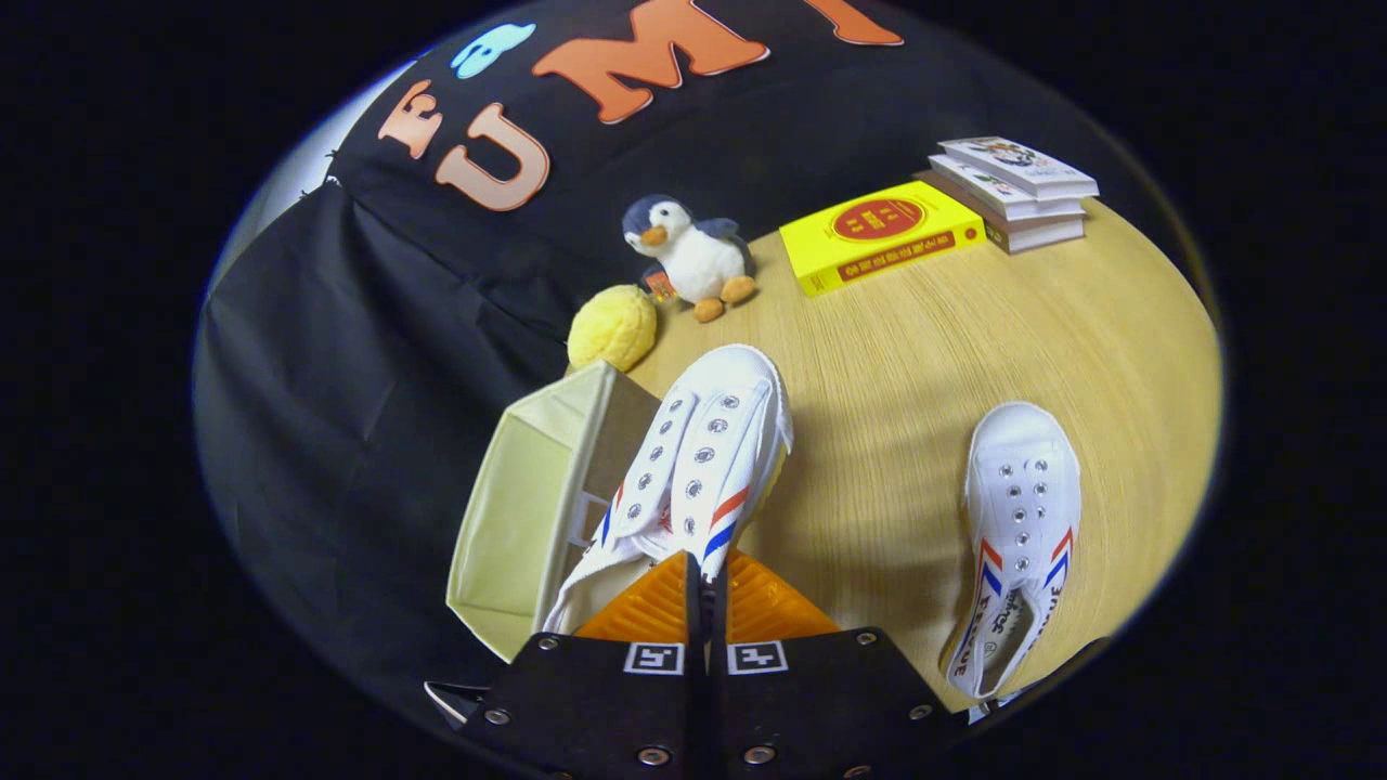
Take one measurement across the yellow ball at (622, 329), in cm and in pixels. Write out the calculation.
Physical span ≈ 13.8 cm
Endpoints: (570, 329), (657, 329)
Span in pixels = 657 - 570 = 87 px
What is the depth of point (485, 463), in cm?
32.9
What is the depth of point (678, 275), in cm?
48.4
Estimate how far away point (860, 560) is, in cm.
22.2
